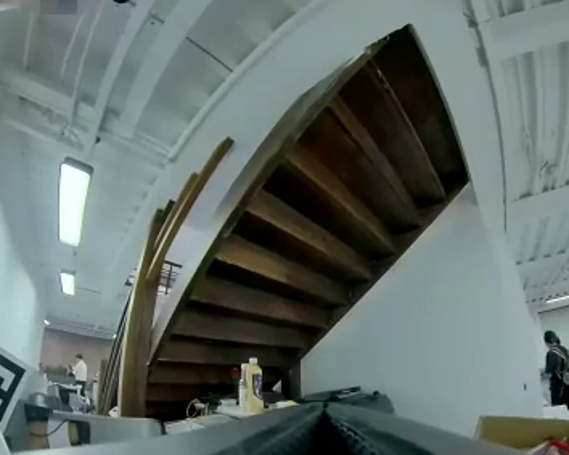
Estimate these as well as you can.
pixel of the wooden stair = (317,227)
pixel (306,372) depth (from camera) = 6ft
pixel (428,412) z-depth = 4ft
